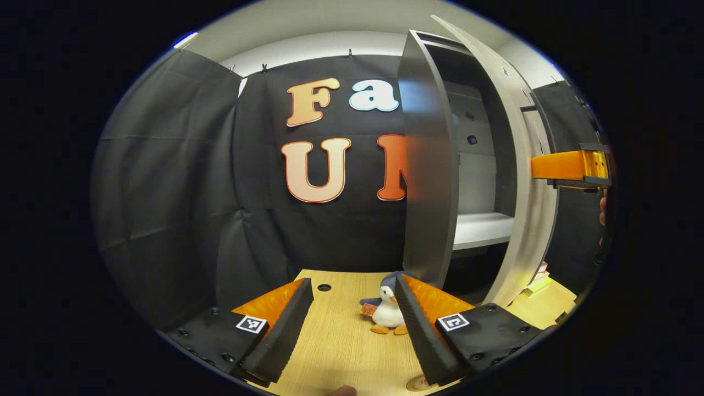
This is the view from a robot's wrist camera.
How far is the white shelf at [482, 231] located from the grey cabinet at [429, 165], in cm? 21.7
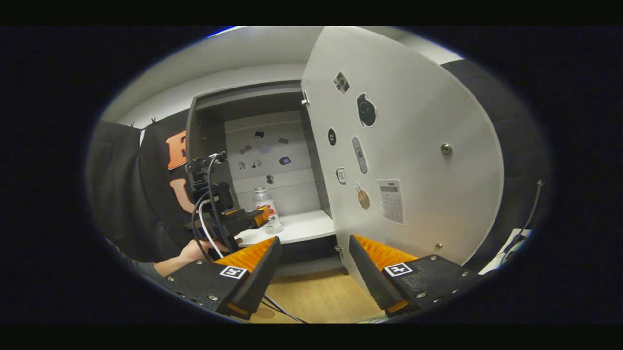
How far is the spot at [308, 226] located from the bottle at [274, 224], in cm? 13.0
